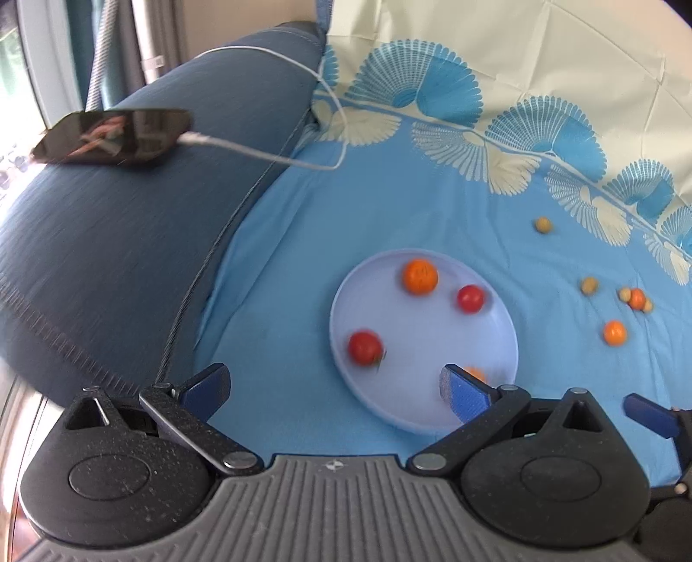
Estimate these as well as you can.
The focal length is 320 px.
The spot at pixel (100, 347) and the spot at pixel (152, 312): which of them is farther from the lens?
Answer:
The farther one is the spot at pixel (152, 312).
Please verify whether the lens is less than 50 inches from the spot at pixel (321, 102). Yes or no?
Answer:
Yes
Camera-to-spot at pixel (394, 424) range?
Answer:
10.1 inches, roughly.
Distance from camera: which is greater, the spot at pixel (127, 438) or the spot at pixel (409, 107)?
Answer:
The spot at pixel (409, 107) is farther.
